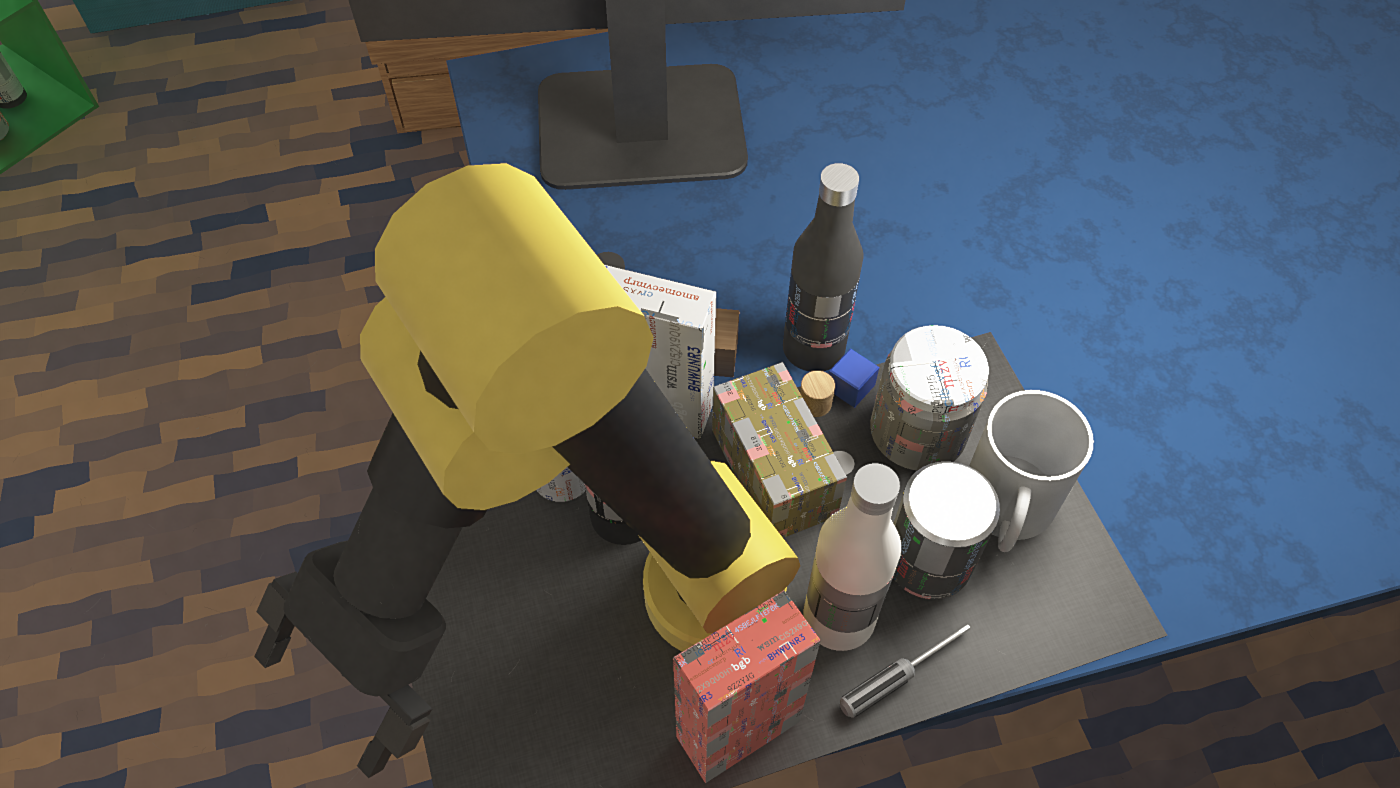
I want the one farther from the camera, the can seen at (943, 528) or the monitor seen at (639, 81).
monitor

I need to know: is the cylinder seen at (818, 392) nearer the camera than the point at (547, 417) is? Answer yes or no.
No

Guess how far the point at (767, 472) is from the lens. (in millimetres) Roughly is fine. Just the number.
943

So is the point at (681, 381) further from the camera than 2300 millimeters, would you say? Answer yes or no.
No

